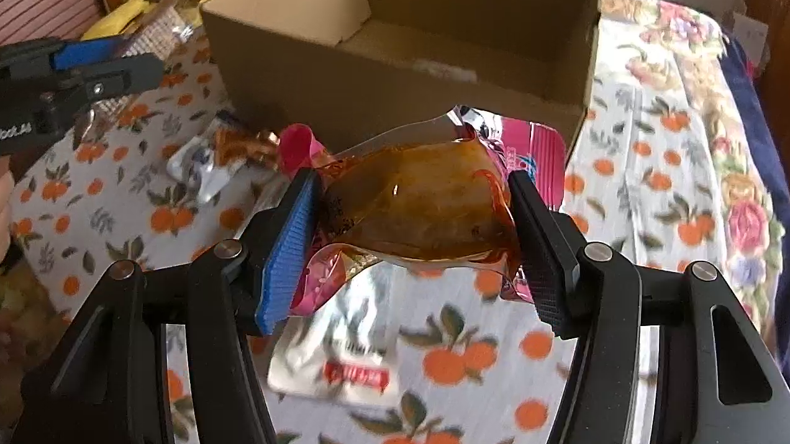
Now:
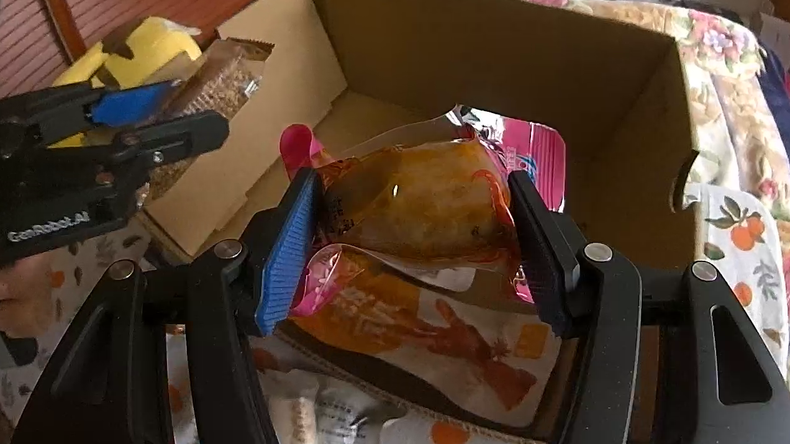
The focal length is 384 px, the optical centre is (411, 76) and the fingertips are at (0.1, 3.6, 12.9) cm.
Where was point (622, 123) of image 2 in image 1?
[570, 36]
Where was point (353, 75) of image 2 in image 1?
[377, 7]
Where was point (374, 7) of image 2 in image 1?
out of view
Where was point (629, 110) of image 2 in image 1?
[574, 26]
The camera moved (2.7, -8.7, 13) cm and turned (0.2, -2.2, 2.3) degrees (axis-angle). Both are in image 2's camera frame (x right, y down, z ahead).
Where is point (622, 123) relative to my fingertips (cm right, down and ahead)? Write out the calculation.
In image 1: (570, 36)
Lens distortion: too large to triangulate
Depth by eye: about 25.3 cm
Right of the camera: about 15.7 cm
Down from the camera: about 3.5 cm
Offset = (right, down, depth) - fingertips = (15.7, 3.5, 25.3) - (0.1, 3.6, 12.9) = (15.6, -0.1, 12.4) cm
Between the fingers? no
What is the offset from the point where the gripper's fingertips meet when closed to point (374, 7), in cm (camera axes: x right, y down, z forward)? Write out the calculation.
In image 1: out of view, so can't triangulate
Depth by eye: about 30.7 cm
Right of the camera = (x - centre x) * depth / focal length = (374 - 411) * 30.7 / 384 = -3.0 cm
Down from the camera = (y - centre y) * depth / focal length = (7 - 76) * 30.7 / 384 = -5.5 cm
Offset = (right, down, depth) - fingertips = (-3.0, -5.5, 30.7) - (0.1, 3.6, 12.9) = (-3.1, -9.1, 17.8) cm
Between the fingers? no
